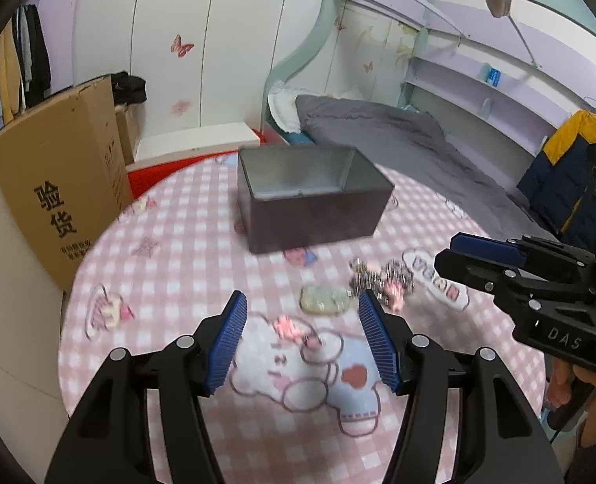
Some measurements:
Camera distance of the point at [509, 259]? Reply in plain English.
Seen from the camera, the point at [509, 259] lies at a depth of 11.7 centimetres.

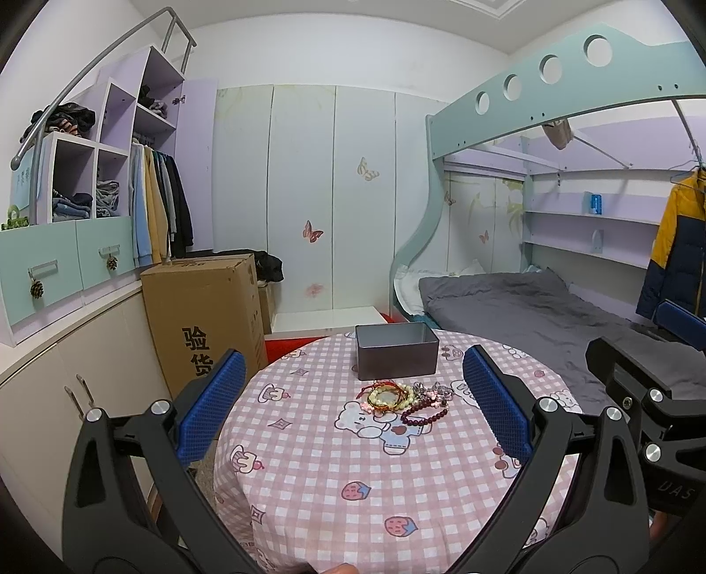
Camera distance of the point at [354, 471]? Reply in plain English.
Seen from the camera, the point at [354, 471] lies at a depth of 25.1 centimetres.

